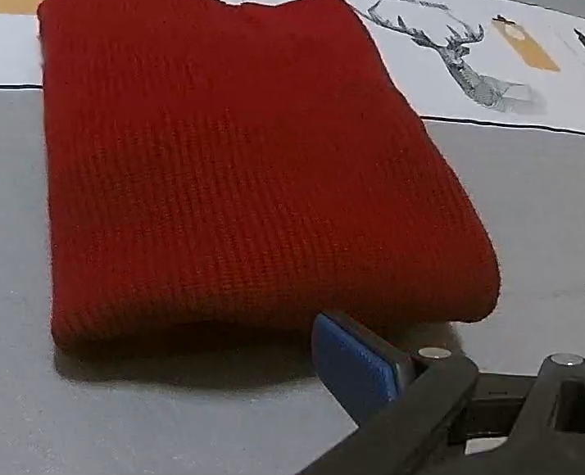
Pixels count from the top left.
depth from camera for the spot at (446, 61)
65.2cm
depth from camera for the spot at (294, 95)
36.7cm
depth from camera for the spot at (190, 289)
28.0cm
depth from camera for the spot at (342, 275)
29.7cm
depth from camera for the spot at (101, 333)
28.0cm
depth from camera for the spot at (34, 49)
48.6cm
